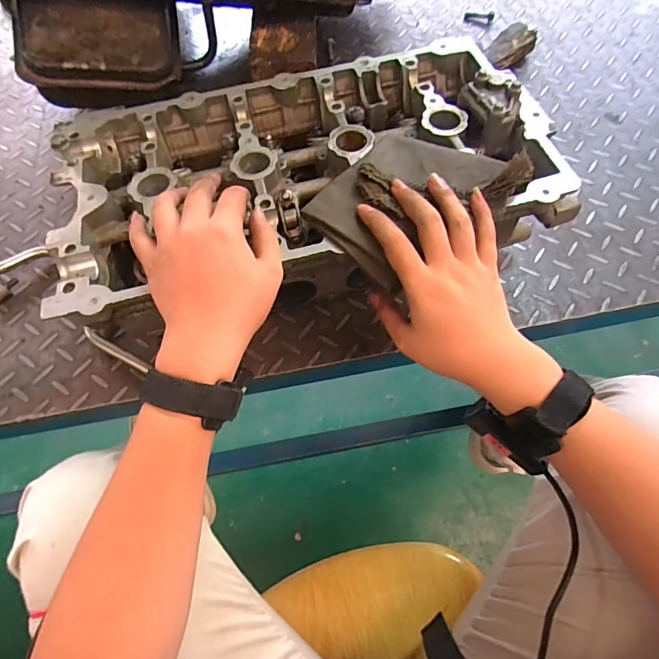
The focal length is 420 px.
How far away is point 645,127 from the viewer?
0.54 meters

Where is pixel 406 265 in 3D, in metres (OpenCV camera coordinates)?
(0.058, -0.048, 0.315)

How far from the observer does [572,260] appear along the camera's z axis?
1.551 ft

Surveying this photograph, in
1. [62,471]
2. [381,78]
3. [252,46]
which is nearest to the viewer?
[62,471]

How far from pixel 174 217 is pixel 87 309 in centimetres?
9.8

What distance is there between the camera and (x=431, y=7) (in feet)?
2.17

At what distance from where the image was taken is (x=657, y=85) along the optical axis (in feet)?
1.85

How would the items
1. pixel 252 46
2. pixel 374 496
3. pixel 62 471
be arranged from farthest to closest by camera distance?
pixel 374 496
pixel 252 46
pixel 62 471

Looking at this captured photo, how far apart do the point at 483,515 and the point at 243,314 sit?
2.832 feet

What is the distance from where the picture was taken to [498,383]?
0.30m

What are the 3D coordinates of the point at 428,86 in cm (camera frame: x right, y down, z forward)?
(9.9, -24.1, 41.9)

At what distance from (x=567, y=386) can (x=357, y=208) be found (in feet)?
0.66

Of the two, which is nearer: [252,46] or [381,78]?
[381,78]

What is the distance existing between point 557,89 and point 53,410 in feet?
2.40

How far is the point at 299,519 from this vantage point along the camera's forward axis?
952 mm

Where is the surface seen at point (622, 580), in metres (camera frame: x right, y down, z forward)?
(0.218, 0.187, 0.314)

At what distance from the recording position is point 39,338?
452 millimetres

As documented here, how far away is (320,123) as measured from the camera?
0.45 metres

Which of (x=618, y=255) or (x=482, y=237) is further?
(x=618, y=255)

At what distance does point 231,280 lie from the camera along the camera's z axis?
0.29 metres

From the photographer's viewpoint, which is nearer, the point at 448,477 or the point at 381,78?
the point at 381,78

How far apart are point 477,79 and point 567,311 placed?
0.810 feet

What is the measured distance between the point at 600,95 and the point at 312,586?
75.6cm
